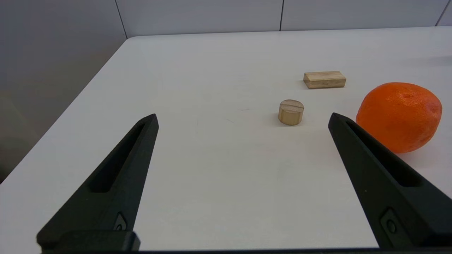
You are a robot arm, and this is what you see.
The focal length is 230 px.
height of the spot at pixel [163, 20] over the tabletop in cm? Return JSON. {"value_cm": 3.5}
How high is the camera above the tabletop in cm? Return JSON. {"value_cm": 19.7}
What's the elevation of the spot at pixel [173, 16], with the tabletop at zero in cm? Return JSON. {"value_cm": 4.2}
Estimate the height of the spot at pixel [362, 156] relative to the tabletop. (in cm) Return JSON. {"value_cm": 12.7}
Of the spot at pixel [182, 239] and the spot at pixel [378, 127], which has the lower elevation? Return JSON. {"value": "spot at pixel [182, 239]"}
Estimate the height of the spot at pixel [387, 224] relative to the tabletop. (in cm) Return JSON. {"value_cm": 12.1}
